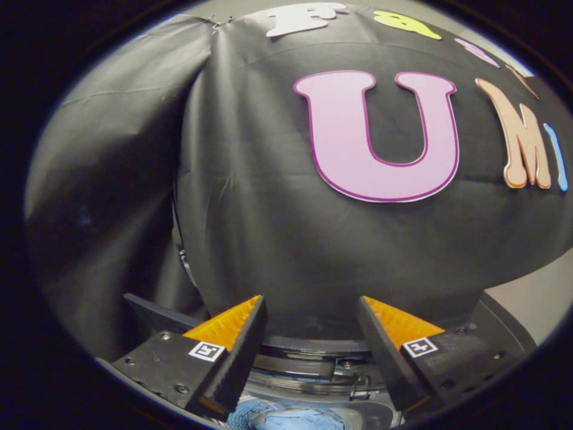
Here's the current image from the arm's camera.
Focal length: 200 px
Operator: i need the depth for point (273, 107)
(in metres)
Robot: I'd say 0.308 m.
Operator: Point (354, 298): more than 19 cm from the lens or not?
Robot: Yes
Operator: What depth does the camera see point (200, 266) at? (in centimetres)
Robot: 36.9 cm.
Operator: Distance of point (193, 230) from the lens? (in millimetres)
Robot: Somewhere near 367 mm.
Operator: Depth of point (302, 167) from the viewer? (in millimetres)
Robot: It's about 296 mm away.
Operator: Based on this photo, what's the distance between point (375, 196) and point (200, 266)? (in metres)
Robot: Around 0.362 m, point to point.
